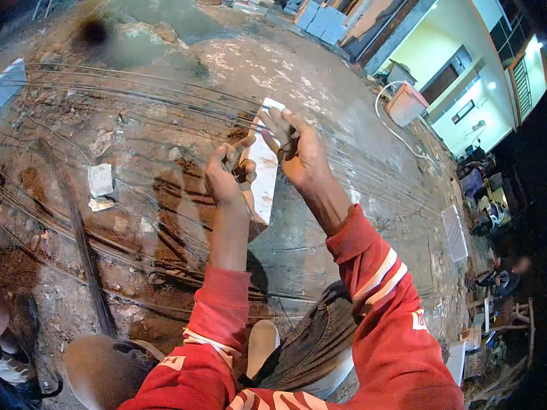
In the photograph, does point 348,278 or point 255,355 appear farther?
point 255,355

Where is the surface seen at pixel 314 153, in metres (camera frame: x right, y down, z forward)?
(0.060, -0.073, 0.293)

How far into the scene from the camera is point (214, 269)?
0.302 meters

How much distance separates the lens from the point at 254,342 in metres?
0.550

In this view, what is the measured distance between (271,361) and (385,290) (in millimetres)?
346

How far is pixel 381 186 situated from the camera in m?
1.386

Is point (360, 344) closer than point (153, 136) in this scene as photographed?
Yes

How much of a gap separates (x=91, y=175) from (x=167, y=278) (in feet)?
1.463

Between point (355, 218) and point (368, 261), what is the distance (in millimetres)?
66

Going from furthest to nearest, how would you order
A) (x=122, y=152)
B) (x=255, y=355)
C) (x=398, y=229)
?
(x=398, y=229), (x=122, y=152), (x=255, y=355)

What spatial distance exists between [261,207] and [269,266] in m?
0.264

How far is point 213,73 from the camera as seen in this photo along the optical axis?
114.8 cm

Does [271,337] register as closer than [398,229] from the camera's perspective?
Yes

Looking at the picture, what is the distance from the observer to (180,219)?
66.7cm

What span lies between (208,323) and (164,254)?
38.7 cm

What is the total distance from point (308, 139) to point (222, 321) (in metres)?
0.306

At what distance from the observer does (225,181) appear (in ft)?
0.963

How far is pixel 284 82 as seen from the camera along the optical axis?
1.526m

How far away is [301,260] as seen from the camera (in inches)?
31.40

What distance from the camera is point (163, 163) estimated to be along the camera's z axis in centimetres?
70.9

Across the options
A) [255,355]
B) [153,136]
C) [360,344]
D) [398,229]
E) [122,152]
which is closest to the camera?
[360,344]

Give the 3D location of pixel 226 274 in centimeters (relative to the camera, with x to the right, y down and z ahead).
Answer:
(-7.0, 10.7, 30.3)

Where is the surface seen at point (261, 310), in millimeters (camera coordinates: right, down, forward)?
(-33, 348, 630)
